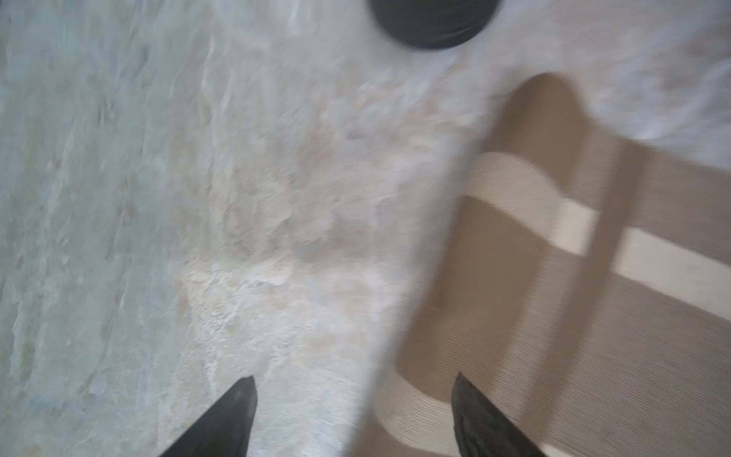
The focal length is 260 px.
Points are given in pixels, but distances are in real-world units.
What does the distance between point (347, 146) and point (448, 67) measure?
0.101 meters

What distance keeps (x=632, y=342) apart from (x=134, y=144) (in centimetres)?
41.7

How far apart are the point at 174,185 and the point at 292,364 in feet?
0.567

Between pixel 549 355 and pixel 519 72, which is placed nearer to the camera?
pixel 549 355

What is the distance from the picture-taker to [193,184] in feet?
0.715

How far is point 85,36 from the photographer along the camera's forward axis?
0.797 feet

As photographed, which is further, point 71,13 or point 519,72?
point 71,13

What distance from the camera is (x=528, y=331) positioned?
0.181 metres

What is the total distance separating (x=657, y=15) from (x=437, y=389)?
0.309 m

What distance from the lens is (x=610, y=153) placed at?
0.188 metres

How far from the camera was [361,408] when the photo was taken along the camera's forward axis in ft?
0.615

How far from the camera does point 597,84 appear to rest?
0.193 metres

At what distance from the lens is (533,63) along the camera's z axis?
0.654 ft

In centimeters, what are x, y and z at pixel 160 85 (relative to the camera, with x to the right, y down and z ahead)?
(-17.8, -12.8, 23.0)

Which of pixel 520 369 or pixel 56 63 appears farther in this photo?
pixel 56 63

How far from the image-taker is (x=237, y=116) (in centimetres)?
22.0

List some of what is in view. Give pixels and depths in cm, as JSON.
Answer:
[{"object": "cloth", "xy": [593, 317], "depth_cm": 17.8}]

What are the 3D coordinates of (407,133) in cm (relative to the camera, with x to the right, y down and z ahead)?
(3.9, -7.8, 20.4)
